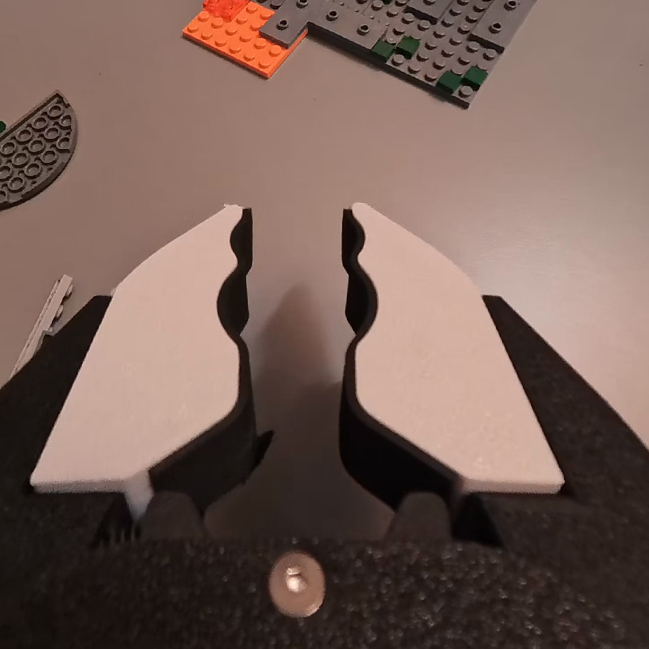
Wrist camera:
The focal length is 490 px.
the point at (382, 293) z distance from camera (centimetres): 10
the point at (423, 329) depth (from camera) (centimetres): 9
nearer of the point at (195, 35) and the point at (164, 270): point at (164, 270)
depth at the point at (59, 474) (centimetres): 7
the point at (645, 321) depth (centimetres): 18
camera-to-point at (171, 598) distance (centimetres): 5
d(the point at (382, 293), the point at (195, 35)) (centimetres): 18
